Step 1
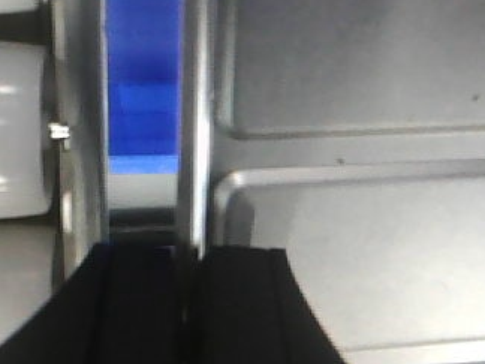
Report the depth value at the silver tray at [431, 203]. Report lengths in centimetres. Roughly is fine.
Approximately 15cm.
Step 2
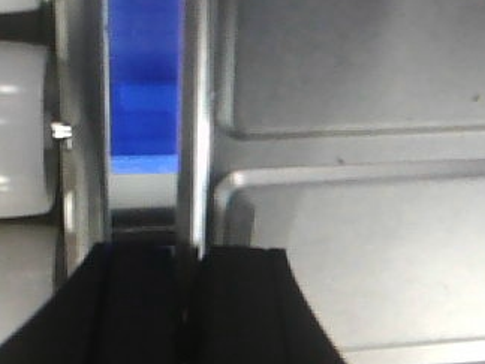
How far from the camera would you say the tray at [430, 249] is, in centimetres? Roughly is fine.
It's roughly 16cm from the lens.
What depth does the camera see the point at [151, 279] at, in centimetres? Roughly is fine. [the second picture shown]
Depth: 10cm.
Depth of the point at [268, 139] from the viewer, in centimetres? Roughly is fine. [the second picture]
Its depth is about 14cm.
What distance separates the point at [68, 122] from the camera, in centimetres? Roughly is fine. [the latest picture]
12cm.
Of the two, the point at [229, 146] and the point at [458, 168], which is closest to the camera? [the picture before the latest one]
The point at [229, 146], by the look of it.
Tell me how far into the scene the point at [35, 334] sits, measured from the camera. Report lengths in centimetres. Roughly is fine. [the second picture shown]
Estimated at 9cm.
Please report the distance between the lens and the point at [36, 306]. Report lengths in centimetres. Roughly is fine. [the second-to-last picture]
Depth: 13cm.
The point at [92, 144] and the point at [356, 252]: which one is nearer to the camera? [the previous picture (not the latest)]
The point at [92, 144] is closer to the camera.
